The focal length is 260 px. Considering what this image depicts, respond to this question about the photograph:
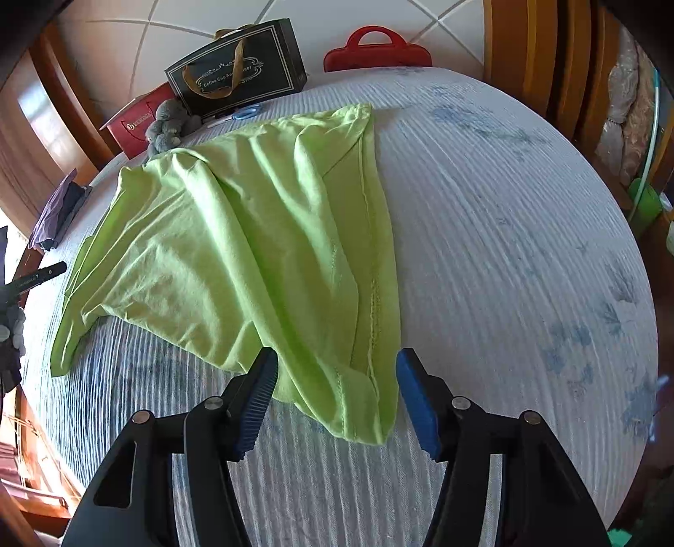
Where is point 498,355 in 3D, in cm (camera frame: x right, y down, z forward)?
(10.5, 4.6, 13.9)

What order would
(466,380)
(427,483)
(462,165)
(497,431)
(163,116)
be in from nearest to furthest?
(497,431) → (427,483) → (466,380) → (462,165) → (163,116)

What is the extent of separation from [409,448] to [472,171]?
10.04 inches

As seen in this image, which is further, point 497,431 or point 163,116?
point 163,116

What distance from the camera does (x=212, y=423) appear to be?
0.064 metres

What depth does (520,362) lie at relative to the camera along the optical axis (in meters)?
0.133

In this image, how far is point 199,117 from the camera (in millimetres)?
445

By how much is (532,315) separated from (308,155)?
0.258 metres

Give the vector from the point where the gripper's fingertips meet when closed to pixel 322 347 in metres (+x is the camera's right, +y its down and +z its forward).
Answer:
(-0.009, 0.002, 0.026)

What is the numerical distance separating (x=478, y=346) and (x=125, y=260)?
389 mm

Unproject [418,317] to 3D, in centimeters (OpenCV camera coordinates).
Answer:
(5.5, 2.2, 16.4)

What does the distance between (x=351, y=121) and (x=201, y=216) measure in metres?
0.222

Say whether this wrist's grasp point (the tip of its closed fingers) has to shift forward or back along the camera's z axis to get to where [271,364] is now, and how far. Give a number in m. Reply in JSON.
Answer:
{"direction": "back", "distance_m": 0.024}

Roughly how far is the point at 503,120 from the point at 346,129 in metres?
0.249

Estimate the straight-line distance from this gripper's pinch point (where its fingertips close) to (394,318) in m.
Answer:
0.055

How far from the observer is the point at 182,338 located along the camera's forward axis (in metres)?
0.186

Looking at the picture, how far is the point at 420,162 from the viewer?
24.1 centimetres

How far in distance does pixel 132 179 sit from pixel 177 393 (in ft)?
1.388

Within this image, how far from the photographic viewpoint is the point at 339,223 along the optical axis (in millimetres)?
215

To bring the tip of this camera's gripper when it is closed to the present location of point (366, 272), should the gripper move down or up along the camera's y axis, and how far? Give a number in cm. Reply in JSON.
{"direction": "up", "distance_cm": 4.6}

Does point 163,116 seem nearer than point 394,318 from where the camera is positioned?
No

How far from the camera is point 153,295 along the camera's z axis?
8.50 inches

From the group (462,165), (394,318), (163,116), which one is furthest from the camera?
(163,116)

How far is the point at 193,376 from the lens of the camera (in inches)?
6.78

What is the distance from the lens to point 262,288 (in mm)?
183

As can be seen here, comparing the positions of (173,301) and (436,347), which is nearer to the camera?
(436,347)

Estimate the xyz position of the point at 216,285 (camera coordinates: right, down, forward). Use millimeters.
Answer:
(-99, 0, 201)
